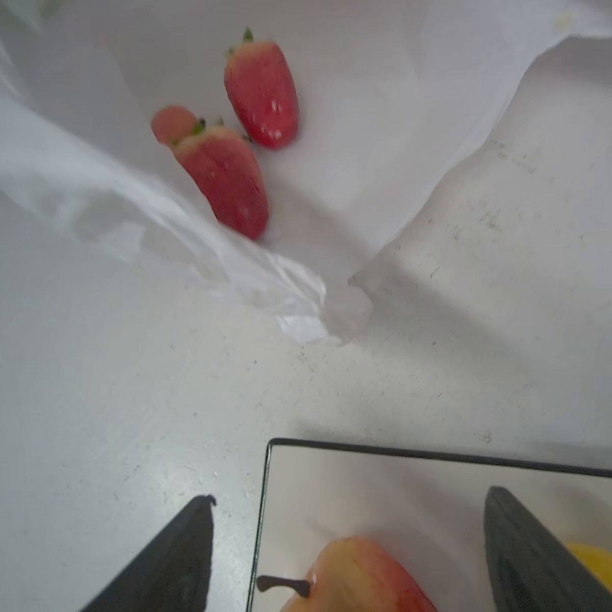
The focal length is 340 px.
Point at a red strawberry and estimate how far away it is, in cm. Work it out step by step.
Location: (259, 83)
Edge pixels: (230, 101), (292, 78)
Span in the image = √((292 − 230)² + (101 − 78)²) = 66 px
Physical span ≈ 4.7 cm
Depth = focal length × physical span ÷ span in the image = 340 × 4.7 ÷ 66 = 24.2 cm
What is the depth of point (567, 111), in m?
0.256
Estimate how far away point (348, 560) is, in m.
0.147
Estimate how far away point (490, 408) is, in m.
0.187
